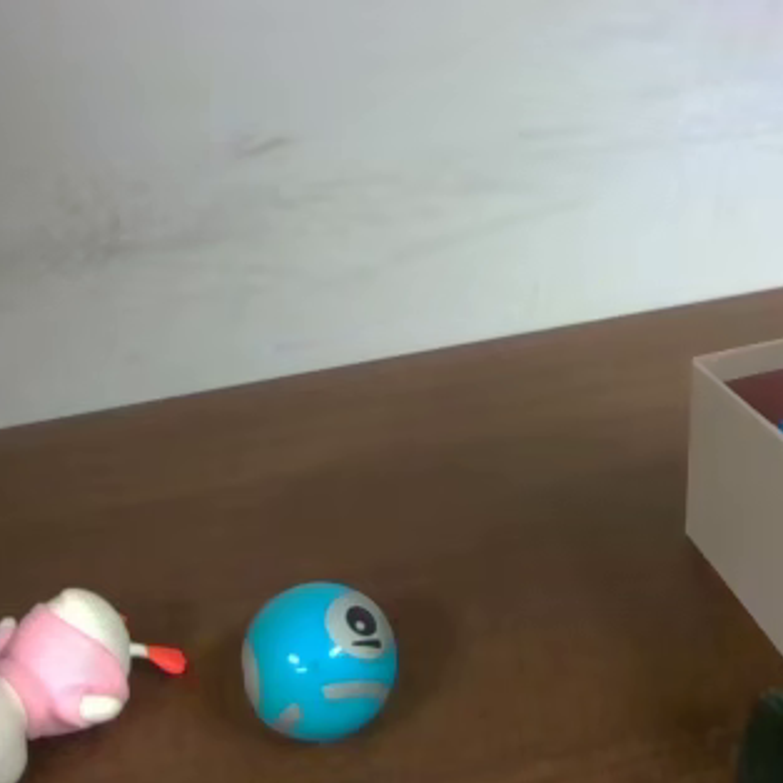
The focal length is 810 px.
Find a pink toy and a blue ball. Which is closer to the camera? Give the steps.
Pink toy: pixel (51, 694), depth ≈ 32.0 cm
Blue ball: pixel (317, 647), depth ≈ 28.8 cm
Compare the depths: 28.8 < 32.0
Closer: blue ball
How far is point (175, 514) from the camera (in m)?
0.48
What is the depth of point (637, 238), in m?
0.60
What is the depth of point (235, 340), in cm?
61.9
